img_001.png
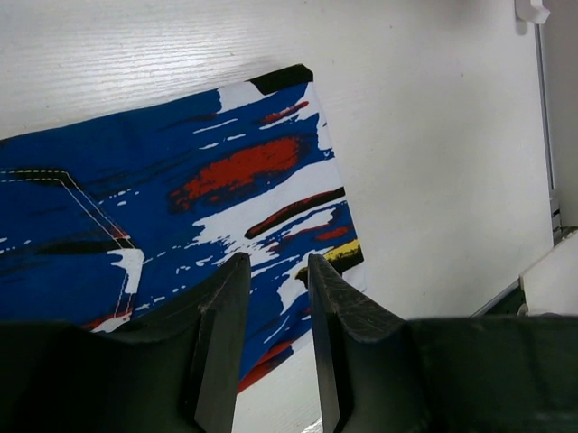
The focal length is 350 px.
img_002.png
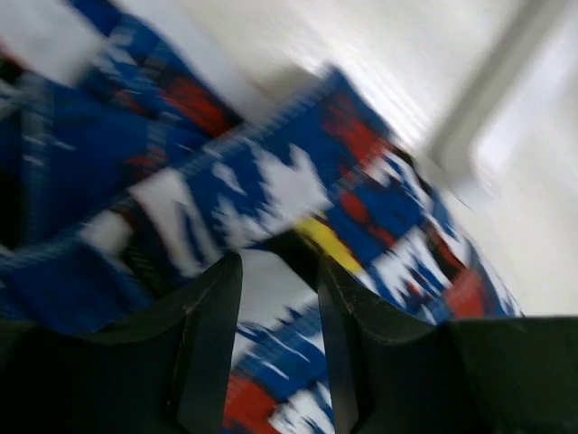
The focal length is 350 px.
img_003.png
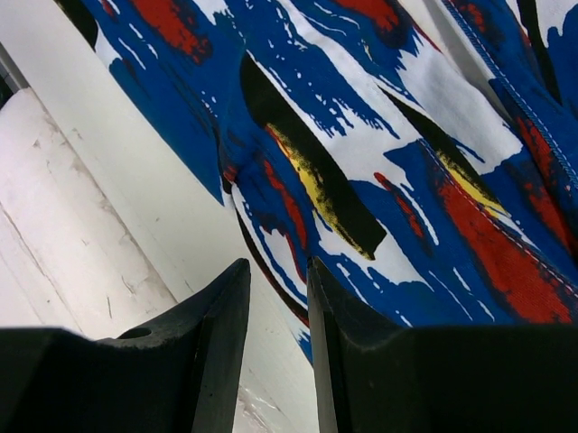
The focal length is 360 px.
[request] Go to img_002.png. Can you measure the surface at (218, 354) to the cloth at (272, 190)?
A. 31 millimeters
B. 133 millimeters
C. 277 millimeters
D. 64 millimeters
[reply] D. 64 millimeters
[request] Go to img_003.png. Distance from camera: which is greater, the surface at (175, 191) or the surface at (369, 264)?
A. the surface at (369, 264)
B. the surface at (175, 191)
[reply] B. the surface at (175, 191)
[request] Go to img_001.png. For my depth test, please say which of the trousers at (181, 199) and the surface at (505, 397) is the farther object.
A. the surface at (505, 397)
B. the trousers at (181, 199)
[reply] B. the trousers at (181, 199)
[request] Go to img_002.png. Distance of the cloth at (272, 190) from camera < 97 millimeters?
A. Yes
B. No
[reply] B. No
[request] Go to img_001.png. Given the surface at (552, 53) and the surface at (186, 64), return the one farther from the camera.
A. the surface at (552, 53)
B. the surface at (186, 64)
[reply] A. the surface at (552, 53)
